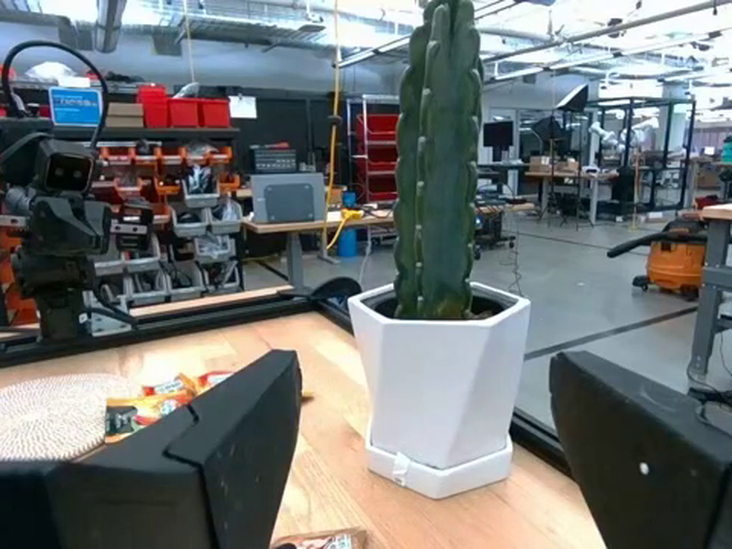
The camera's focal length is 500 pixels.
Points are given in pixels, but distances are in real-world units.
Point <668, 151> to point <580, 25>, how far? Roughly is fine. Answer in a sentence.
The 3D distance between point <668, 151> and point <580, 25> comes to 154 cm.
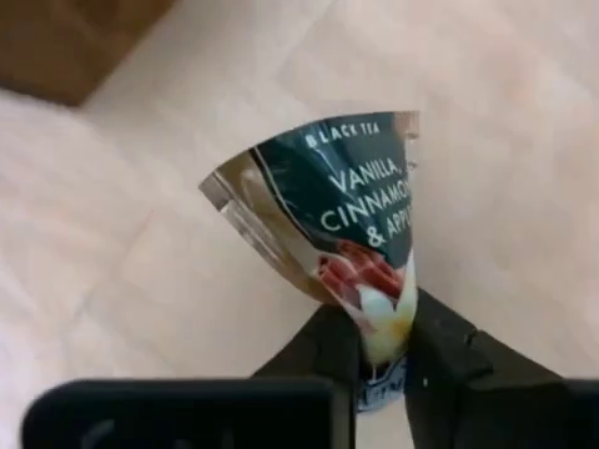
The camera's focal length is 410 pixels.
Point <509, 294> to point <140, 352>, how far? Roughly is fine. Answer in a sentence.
The 3D distance between point <509, 294> and point <140, 352> comes to 10 cm.
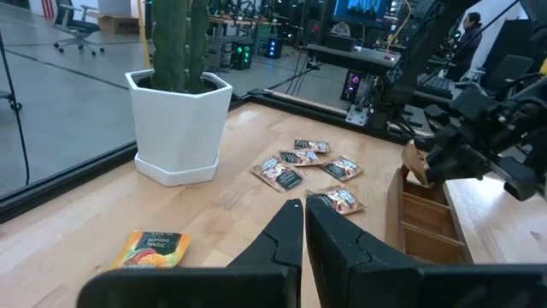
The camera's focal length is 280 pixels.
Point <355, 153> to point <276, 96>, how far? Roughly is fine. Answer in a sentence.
The 3D distance between point <355, 153> and point <276, 96> comes to 35 cm.
